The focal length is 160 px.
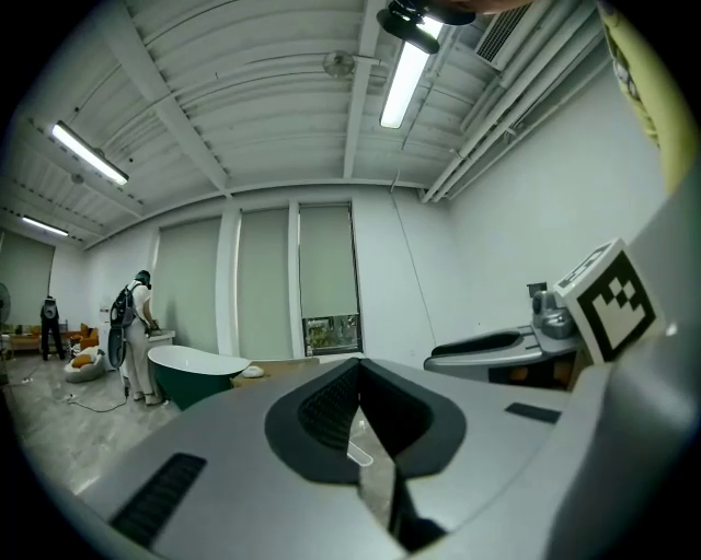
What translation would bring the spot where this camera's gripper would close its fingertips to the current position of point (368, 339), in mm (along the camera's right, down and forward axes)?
(172, 663, 1784)

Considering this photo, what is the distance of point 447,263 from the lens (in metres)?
2.140

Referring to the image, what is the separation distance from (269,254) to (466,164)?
8.571 ft

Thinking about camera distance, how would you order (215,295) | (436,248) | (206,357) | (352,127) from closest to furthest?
(352,127), (206,357), (215,295), (436,248)

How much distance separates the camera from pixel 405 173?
2.051 metres

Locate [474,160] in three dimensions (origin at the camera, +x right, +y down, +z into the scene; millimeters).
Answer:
(1311, -1295, 1315)

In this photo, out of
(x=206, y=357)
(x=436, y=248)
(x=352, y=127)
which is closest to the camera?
(x=352, y=127)

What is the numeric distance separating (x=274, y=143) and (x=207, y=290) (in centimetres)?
200.8

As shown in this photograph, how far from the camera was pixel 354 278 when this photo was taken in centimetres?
211.6

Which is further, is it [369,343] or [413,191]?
[413,191]

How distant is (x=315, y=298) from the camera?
2.029 metres

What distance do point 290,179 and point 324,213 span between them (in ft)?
2.076

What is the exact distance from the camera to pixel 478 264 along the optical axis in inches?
74.43

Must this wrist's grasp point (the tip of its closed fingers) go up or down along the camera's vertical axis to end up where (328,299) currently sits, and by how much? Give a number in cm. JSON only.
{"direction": "down", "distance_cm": 19.3}

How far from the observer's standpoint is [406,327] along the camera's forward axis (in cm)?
195.9

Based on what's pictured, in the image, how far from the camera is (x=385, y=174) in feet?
6.562

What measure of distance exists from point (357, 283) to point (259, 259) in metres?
1.318

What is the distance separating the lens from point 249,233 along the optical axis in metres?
2.006

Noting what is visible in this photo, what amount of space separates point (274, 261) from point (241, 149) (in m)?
1.414

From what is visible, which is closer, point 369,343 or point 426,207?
point 369,343

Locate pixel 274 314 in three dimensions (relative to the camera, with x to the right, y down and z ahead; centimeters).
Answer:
(-97.3, 43.1, 190.2)

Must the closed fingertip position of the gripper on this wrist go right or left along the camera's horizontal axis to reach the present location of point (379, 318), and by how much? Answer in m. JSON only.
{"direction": "right", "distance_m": 0.305}

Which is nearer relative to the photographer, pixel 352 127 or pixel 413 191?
pixel 352 127

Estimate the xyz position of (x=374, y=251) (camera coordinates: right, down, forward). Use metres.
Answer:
(0.259, -0.360, 2.049)

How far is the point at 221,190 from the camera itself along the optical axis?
1680mm

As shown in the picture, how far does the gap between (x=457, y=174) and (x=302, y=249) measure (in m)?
2.186

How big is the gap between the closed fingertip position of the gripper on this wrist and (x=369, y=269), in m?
1.918
